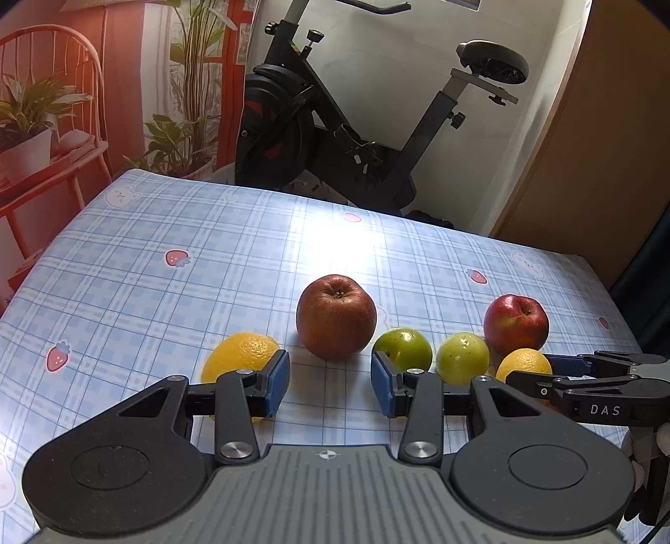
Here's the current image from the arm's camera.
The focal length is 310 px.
Input: how far is pixel (517,92) from pixel (314,154) in real life
[centimetres]
Output: 76.2cm
Input: how far apart the brown apple at pixel (336,316) and pixel (347,345)
[centimetres]
Output: 2.5cm
Input: From the camera's point of view, which is nearer: the brown apple at pixel (336,316) or pixel (280,143)?
Output: the brown apple at pixel (336,316)
Input: For this image, determine the depth of pixel (347,345). [centimetres]
Output: 23.5cm
Input: i need the depth for pixel (517,92)
[centimetres]
Output: 73.2cm
Input: What's the depth of pixel (534,250) in this frame in centimetres?
Output: 48.6cm
Input: How far does pixel (485,121) lie from the point of view of this shot in centimetres?
Output: 96.4cm
Input: What's the depth of pixel (104,146) in this frame in centimetres?
Output: 57.1cm
